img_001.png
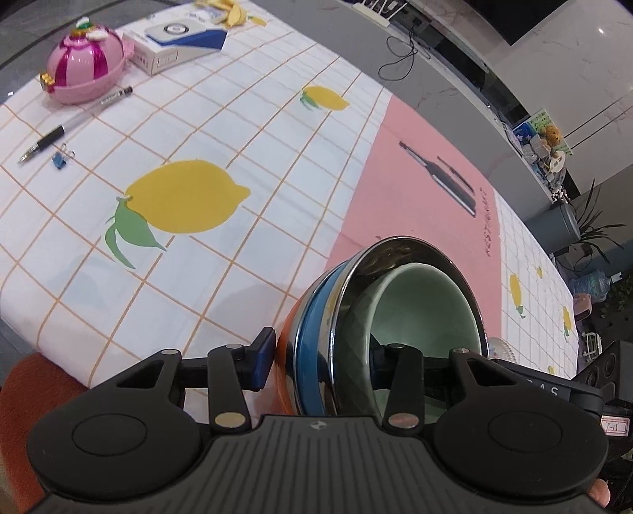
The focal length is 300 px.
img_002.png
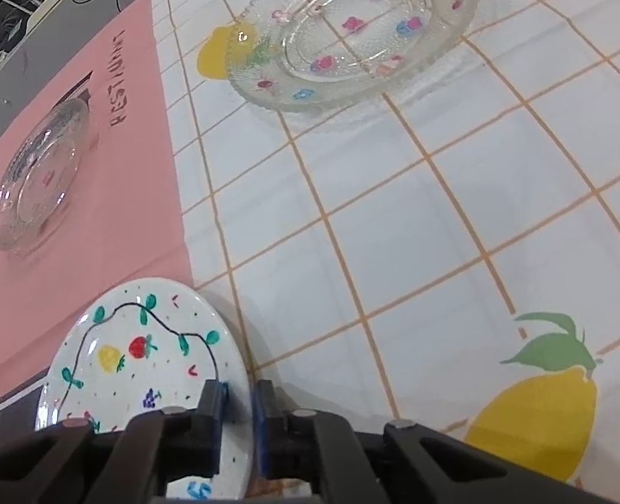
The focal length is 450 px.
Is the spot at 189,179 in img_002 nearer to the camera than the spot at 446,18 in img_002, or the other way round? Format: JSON {"estimate": "spot at 446,18 in img_002"}
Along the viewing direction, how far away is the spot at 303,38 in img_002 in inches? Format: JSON {"estimate_in": 9.6}
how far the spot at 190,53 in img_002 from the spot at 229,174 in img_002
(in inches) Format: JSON {"estimate_in": 5.3}
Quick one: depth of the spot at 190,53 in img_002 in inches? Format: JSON {"estimate_in": 11.8}
